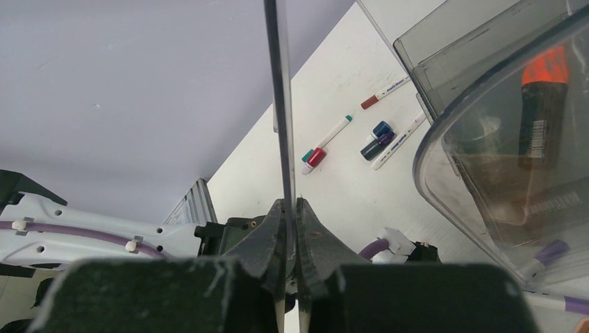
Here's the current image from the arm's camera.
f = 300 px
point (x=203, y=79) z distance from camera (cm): 70.7
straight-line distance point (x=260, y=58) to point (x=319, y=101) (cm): 20.8
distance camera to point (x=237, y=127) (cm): 81.4
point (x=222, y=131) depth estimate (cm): 80.4
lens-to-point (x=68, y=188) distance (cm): 73.3
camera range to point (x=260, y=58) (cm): 73.1
